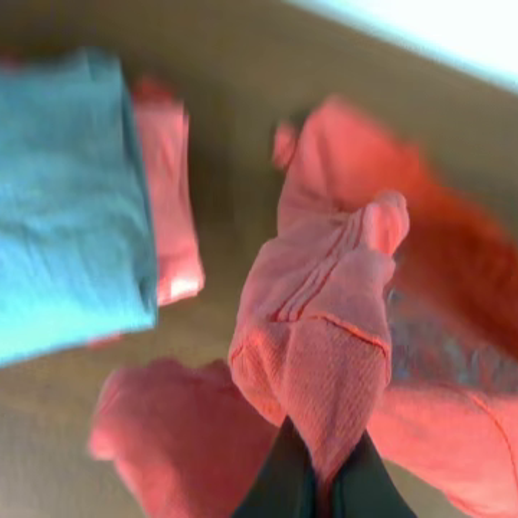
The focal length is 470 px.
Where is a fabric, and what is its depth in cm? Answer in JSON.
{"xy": [36, 266], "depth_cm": 32.6}
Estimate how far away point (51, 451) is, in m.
0.38
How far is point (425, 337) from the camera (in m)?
0.47
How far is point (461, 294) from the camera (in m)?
0.51
